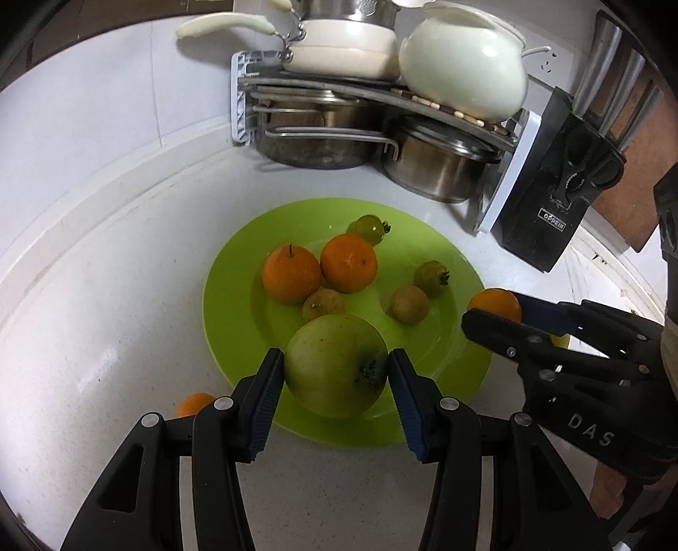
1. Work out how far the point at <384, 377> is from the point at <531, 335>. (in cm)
Estimated: 7.2 cm.
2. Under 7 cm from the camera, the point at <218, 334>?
No.
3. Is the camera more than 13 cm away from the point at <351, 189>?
Yes.
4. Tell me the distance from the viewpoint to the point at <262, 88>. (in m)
Close to 0.254 m.
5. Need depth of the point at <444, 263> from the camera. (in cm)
Somewhere near 22.1 cm.
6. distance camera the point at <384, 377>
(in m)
0.109 m, roughly.
